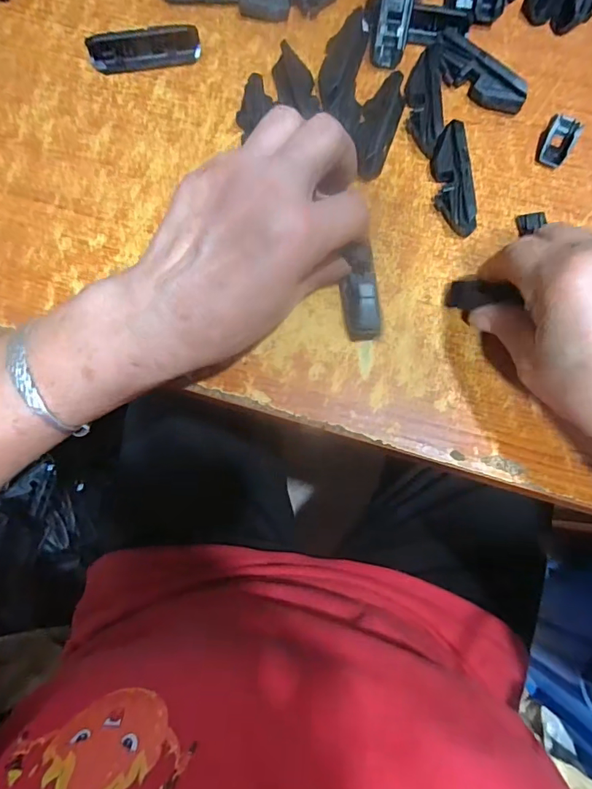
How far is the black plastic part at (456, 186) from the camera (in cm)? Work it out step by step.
Edges: (450, 121), (464, 238)
Actual size ≈ 7.6 cm
Apparent size = √((464 - 450)² + (238 - 121)²) = 118 px
Focal length ≈ 460 px
Distance = focal length · actual size / apparent size = 460 · 7.6 / 118 = 29.6 cm
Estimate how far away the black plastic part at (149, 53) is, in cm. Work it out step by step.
Edges: (89, 57), (200, 41)
Actual size ≈ 7.7 cm
Apparent size = √((200 - 89)² + (57 - 41)²) = 112 px
Distance = focal length · actual size / apparent size = 460 · 7.7 / 112 = 31.6 cm
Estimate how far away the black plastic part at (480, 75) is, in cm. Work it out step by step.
Edges: (438, 41), (525, 101)
Actual size ≈ 7.1 cm
Apparent size = √((525 - 438)² + (101 - 41)²) = 106 px
Distance = focal length · actual size / apparent size = 460 · 7.1 / 106 = 30.8 cm
